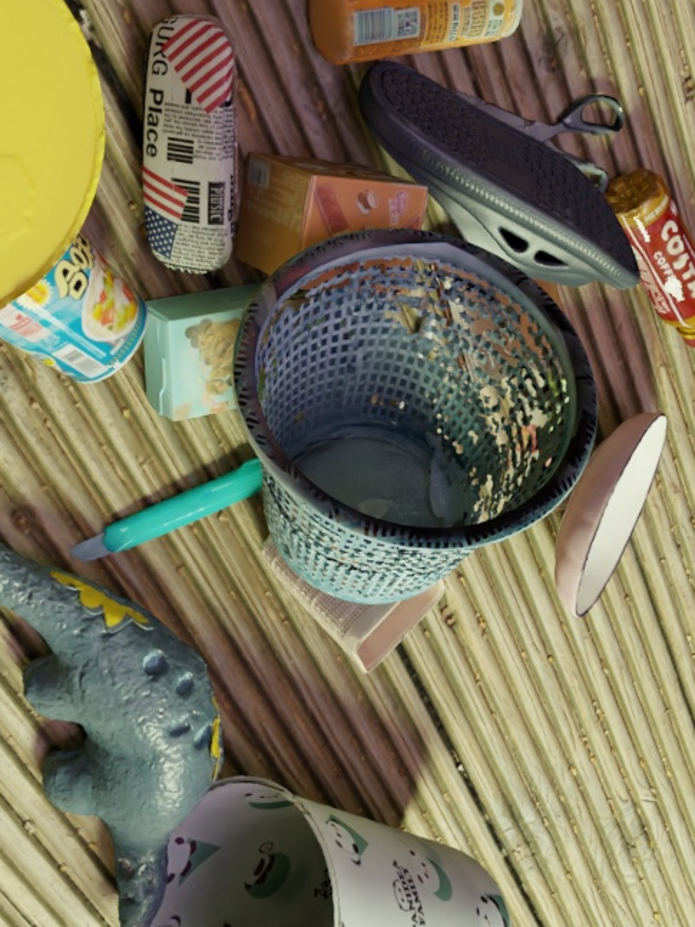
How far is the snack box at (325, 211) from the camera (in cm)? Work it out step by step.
Edge pixels: (240, 201), (423, 227)
Real size ≈ 12.8 cm
Size in the image = √((423 - 240)² + (227 - 201)²) = 185 px
Focal length ≈ 1310 px
Depth = focal length · real size / size in the image = 1310 · 12.8 / 185 = 90.6 cm
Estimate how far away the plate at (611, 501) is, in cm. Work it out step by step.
Edge pixels: (654, 412), (566, 608)
Real size ≈ 18.7 cm
Size in the image = √((654 - 566)² + (608 - 412)²) = 215 px
Depth = focal length · real size / size in the image = 1310 · 18.7 / 215 = 113.9 cm
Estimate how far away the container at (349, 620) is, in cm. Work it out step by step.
Edge pixels: (261, 550), (442, 595)
Real size ≈ 14.1 cm
Size in the image = √((442 - 261)² + (595 - 550)²) = 187 px
Depth = focal length · real size / size in the image = 1310 · 14.1 / 187 = 98.8 cm
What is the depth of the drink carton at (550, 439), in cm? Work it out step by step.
Edge pixels: (574, 339), (519, 530)
Real size ≈ 16.8 cm
Size in the image = √((574 - 519)² + (530 - 339)²) = 199 px
Depth = focal length · real size / size in the image = 1310 · 16.8 / 199 = 110.6 cm
